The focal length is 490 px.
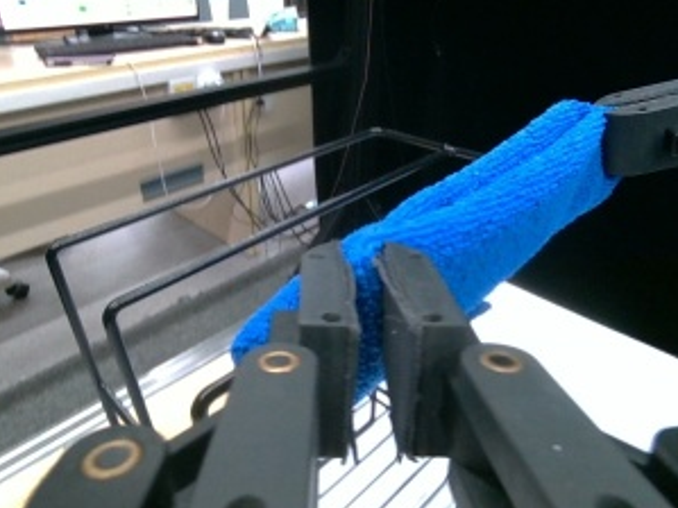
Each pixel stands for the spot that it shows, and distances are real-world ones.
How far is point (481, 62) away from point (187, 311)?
1128 mm

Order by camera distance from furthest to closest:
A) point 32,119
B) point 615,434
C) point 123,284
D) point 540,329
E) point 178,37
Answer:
point 123,284
point 178,37
point 32,119
point 540,329
point 615,434

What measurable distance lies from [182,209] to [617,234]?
1.566 m

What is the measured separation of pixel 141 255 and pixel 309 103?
83.5 centimetres

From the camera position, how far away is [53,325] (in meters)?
1.459

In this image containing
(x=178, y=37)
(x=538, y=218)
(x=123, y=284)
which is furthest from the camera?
(x=123, y=284)

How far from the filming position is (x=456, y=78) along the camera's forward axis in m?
1.401

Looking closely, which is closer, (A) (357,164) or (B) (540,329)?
(B) (540,329)

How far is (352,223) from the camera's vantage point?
5.136 ft

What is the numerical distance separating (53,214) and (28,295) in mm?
498

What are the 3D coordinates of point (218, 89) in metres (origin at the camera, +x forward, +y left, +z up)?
(1.098, 0.272, 0.371)

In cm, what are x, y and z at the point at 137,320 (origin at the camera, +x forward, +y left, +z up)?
(149.3, 62.8, -20.8)

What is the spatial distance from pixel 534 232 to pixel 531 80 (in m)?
1.249

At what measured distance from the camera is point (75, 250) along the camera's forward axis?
5.985 feet

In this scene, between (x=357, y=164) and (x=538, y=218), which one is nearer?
(x=538, y=218)

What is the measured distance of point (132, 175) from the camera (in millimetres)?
1383

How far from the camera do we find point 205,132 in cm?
150.4

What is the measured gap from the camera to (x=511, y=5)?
122.1cm

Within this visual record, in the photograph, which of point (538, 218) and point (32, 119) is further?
point (32, 119)

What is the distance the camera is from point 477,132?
1.421 m

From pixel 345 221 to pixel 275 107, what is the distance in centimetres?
45.6

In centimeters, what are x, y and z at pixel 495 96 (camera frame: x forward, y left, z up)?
(134.0, -41.6, 42.1)

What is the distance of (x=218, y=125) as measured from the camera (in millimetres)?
1522
